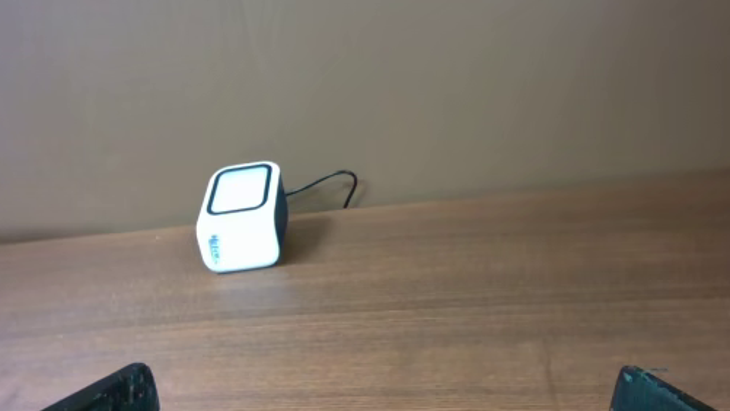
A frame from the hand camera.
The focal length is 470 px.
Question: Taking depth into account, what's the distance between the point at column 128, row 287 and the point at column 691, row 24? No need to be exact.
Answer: 70 cm

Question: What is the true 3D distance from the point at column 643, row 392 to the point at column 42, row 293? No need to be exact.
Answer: 66 cm

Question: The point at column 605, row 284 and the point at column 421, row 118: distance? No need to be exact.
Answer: 30 cm

